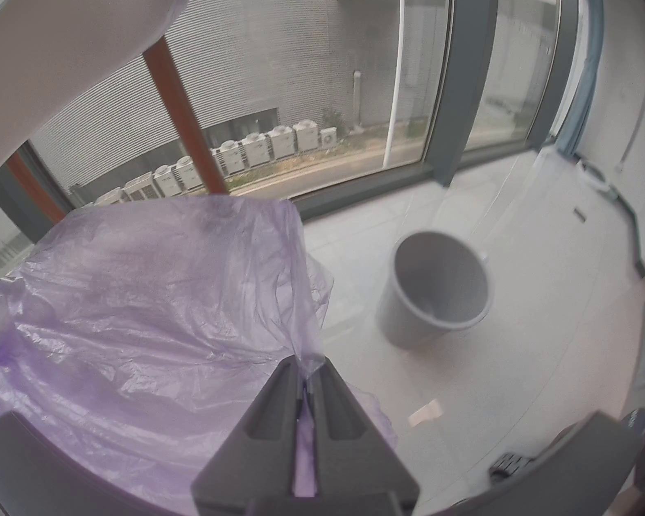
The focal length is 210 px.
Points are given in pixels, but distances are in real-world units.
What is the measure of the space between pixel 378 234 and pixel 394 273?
1.256ft

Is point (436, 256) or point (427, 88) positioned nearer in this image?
point (436, 256)

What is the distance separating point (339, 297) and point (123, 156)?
745 mm

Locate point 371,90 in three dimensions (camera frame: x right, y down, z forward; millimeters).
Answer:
(178, -558, 594)

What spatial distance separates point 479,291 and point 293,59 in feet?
2.38

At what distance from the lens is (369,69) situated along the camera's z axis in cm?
53.1

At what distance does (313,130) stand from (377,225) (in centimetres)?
40.9

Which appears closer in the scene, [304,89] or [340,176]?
[304,89]

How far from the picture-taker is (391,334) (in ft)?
1.84

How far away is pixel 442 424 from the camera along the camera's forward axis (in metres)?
0.42

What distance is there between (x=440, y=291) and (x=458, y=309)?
0.08 m

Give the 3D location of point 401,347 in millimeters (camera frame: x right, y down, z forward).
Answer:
(216, 242, 543)

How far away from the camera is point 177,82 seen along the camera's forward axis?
13.9 centimetres

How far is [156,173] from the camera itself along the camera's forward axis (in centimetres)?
48.1

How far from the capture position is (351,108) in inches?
24.58

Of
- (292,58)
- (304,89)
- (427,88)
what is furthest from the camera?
(427,88)

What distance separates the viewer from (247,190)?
69.4cm

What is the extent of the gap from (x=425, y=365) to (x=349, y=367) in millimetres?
206

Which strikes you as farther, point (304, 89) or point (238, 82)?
point (304, 89)

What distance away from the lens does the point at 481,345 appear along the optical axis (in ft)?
1.75

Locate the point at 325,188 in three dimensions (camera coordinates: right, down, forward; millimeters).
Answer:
(16, -275, 829)

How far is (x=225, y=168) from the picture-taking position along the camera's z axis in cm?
59.7

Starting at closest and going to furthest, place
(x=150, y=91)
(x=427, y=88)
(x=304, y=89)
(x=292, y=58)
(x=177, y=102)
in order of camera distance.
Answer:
1. (x=177, y=102)
2. (x=150, y=91)
3. (x=292, y=58)
4. (x=304, y=89)
5. (x=427, y=88)
